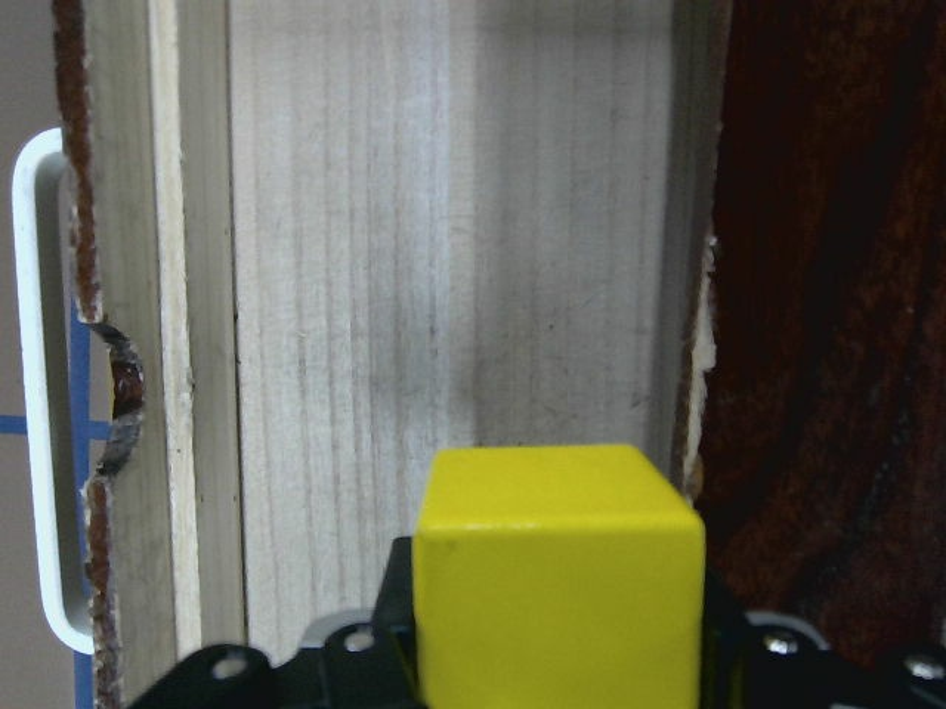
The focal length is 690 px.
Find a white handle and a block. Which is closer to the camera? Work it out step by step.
White handle: pixel (40, 163), depth ≈ 20.4 cm
Block: pixel (559, 554), depth ≈ 12.4 cm
Comparison: 12.4 < 20.4
Closer to the camera: block
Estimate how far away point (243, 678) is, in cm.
9.6
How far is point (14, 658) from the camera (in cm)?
38.1
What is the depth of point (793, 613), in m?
0.170
